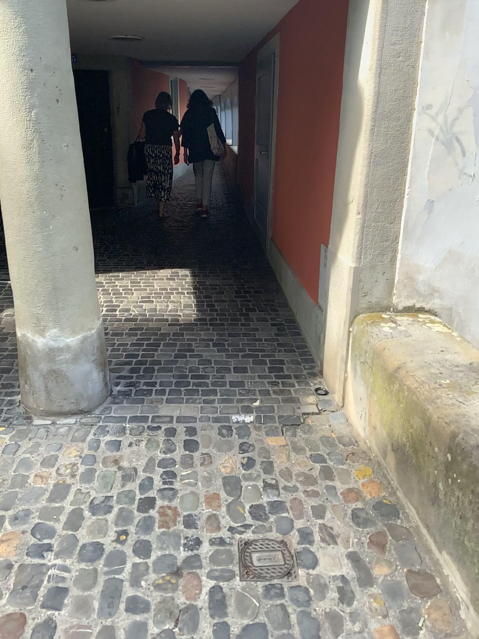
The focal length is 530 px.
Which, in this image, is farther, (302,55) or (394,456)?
(302,55)

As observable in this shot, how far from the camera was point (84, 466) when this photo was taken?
7.63ft

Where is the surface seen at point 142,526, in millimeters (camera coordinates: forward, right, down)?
(2014, -366, 814)

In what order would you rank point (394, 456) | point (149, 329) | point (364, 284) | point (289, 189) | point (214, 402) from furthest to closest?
point (289, 189) → point (149, 329) → point (214, 402) → point (364, 284) → point (394, 456)

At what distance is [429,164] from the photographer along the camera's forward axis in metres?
2.40

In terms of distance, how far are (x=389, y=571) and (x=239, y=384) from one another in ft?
4.64

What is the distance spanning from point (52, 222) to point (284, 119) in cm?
275

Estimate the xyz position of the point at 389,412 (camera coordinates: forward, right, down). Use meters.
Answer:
(2.18, 0.62, 0.41)

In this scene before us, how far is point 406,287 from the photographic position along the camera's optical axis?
8.60 ft

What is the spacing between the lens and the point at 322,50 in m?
3.18

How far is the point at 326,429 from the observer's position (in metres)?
2.65

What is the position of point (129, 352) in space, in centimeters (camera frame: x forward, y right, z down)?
(338, -69, 25)

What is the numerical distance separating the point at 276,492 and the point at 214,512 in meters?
0.28

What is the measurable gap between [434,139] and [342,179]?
0.56 meters

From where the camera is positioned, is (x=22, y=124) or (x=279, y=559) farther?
(x=22, y=124)

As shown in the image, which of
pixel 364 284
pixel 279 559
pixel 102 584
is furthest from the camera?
pixel 364 284

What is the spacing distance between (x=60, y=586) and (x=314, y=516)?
957 mm

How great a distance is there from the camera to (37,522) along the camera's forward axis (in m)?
2.02

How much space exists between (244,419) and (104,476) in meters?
0.77

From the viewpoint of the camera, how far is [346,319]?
266cm

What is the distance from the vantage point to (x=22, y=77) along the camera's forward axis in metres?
2.19

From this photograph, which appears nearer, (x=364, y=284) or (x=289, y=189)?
(x=364, y=284)

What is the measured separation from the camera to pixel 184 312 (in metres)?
4.05
